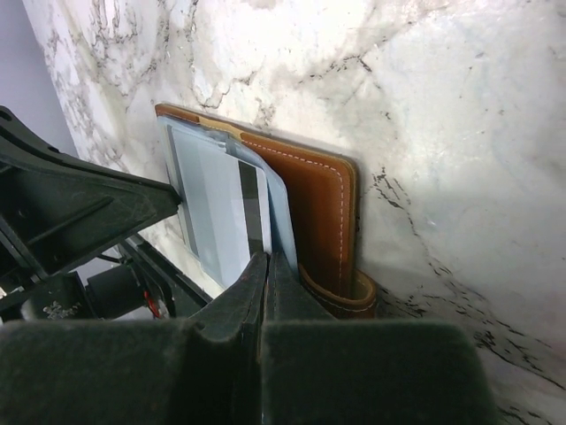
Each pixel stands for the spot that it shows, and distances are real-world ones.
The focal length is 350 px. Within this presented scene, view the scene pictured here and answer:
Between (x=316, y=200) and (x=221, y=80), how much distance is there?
74mm

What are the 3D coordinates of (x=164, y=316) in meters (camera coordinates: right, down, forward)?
(-0.146, 0.123, 0.418)

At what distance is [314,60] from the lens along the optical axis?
10.8cm

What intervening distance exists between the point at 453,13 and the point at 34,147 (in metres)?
0.220

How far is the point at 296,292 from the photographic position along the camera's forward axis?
0.096 m

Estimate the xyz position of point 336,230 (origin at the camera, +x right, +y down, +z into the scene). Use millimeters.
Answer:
(18, 6, 121)

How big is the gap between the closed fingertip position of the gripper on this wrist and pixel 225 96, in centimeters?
7.6

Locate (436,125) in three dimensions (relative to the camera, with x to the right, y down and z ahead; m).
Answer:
(0.037, -0.022, 0.085)

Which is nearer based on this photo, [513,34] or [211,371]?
[211,371]

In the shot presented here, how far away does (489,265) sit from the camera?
87mm

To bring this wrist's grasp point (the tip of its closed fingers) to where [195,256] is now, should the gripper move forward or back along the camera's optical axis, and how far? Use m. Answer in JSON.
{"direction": "forward", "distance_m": 0.105}

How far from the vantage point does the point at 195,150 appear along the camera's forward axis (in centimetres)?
18.6

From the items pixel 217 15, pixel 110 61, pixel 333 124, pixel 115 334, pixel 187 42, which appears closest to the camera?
pixel 115 334

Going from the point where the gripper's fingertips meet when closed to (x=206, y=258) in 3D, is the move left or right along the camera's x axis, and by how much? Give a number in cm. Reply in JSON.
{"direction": "left", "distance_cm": 4.7}

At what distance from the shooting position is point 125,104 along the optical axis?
0.919ft

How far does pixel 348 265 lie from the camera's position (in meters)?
0.125

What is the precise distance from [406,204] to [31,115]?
2.240 ft

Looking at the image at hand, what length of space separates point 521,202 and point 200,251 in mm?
201

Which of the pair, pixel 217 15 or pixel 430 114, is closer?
pixel 430 114

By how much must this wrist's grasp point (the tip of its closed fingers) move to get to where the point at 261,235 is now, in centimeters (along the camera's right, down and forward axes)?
(-0.4, -1.0, 0.2)

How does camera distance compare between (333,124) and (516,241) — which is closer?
(516,241)

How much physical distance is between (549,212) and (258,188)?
0.315 feet

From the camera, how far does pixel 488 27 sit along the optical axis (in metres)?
0.069

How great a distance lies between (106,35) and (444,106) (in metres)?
0.268

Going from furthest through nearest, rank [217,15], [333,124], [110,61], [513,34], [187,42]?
[110,61]
[187,42]
[217,15]
[333,124]
[513,34]

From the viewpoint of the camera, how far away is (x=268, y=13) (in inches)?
4.61

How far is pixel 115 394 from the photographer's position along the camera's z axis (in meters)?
0.029
